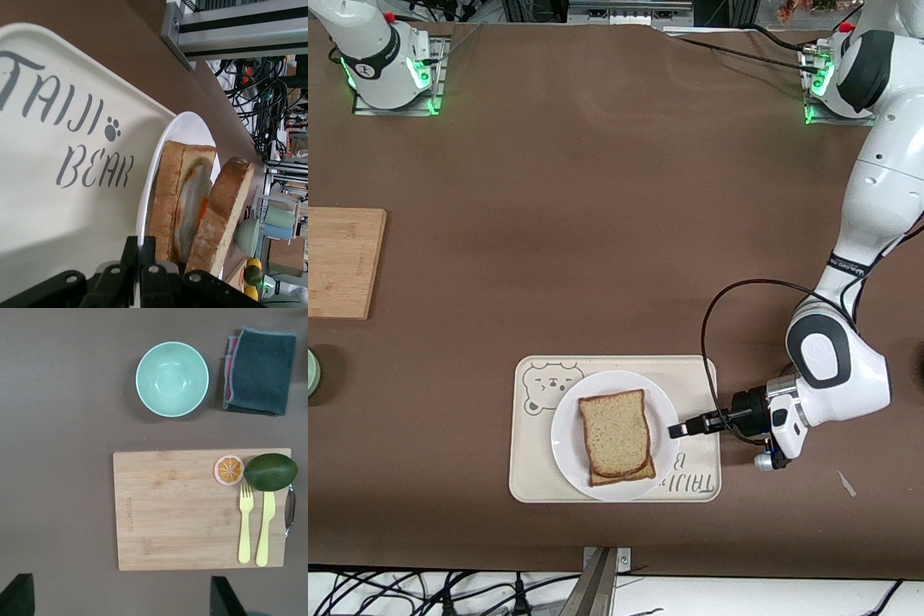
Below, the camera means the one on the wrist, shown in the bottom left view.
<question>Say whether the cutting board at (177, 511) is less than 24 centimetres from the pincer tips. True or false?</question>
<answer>False</answer>
